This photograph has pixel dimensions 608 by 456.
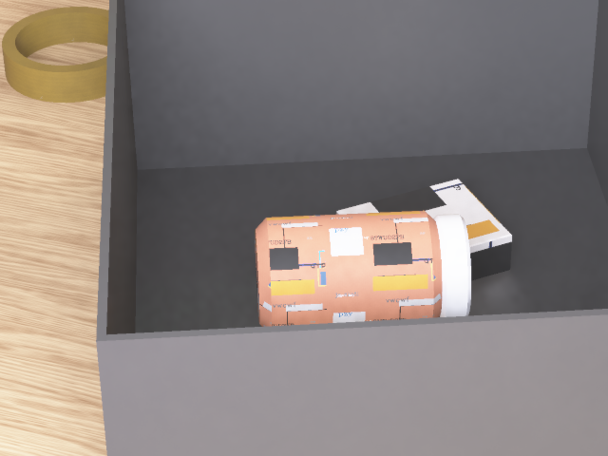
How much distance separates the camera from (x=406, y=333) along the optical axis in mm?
830

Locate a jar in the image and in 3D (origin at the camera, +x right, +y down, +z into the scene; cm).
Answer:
[362,268], at (3.0, 2.1, 98.8)

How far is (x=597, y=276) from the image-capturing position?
44.78 inches

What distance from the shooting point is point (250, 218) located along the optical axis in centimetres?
119.3

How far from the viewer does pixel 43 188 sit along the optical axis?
1.231 meters

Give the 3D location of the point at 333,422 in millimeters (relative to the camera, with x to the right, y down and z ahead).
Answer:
(13, 86, 855)

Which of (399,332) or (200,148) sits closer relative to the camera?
(399,332)

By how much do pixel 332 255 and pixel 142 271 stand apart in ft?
0.643

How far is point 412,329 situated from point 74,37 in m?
0.623

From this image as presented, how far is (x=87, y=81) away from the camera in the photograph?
4.304 feet

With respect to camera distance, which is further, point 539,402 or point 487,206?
point 487,206

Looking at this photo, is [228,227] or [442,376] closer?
[442,376]

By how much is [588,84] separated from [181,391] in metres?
0.481

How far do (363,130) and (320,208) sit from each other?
0.067 metres

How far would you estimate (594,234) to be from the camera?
1174 mm

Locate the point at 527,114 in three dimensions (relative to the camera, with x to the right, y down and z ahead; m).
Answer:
(0.143, -0.073, 1.237)

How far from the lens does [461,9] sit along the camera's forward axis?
119.1 centimetres

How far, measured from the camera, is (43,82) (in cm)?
131.2
